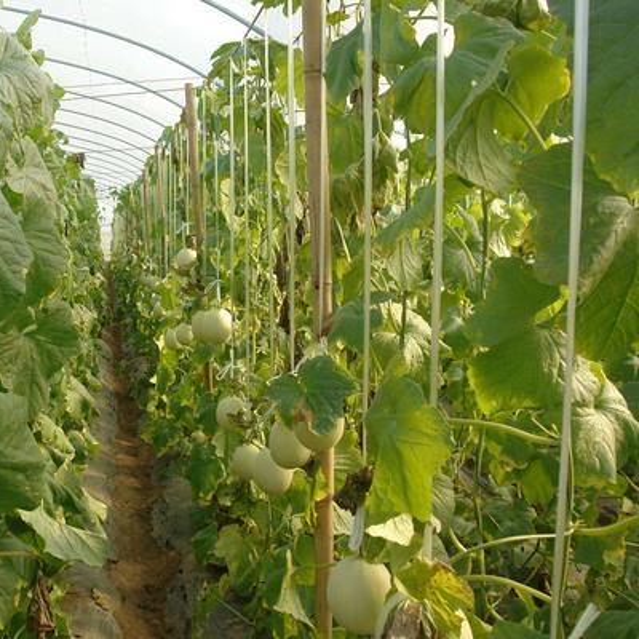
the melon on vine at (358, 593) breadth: 0.1 m
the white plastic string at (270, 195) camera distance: 3.6 m
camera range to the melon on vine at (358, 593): 2.4 m
